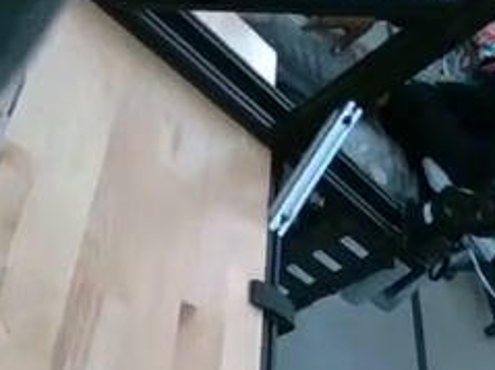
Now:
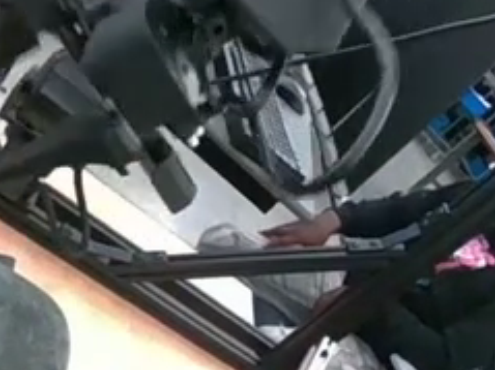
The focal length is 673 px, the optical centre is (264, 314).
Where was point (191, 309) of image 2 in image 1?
[201, 53]
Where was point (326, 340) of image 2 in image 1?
[350, 105]
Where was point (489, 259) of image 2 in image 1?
out of view
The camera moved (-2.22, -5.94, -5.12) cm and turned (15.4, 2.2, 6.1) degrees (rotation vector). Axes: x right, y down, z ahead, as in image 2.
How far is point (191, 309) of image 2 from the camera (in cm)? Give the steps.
In image 1: (201, 53)
Lens distortion: small
Corrected for the turn = (201, 53) rotated by (-15.4, -2.2, -6.1) degrees = (163, 253)
Shift in y = 253 - 309 = -56 px
Pixels from centre = 253 - 314 = -61 px
Depth = (focal length * move down - pixels from centre * move ahead) / shift = (673 * (-5.94) - (-61) * (-5.12)) / (-56) = (-3997.62 - 312.32) / (-56) = -4309.94 / (-56) = 77.0 cm
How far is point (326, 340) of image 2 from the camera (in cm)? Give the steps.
In image 1: (350, 105)
Lens distortion: small
Corrected for the turn = (350, 105) rotated by (-15.4, -2.2, -6.1) degrees = (308, 286)
Shift in y = 286 - 340 = -54 px
Pixels from centre = 286 - 314 = -28 px
Depth = (focal length * move down - pixels from centre * move ahead) / shift = (673 * (-5.94) - (-28) * (-5.12)) / (-54) = (-3997.62 - 143.36) / (-54) = -4140.98 / (-54) = 76.7 cm
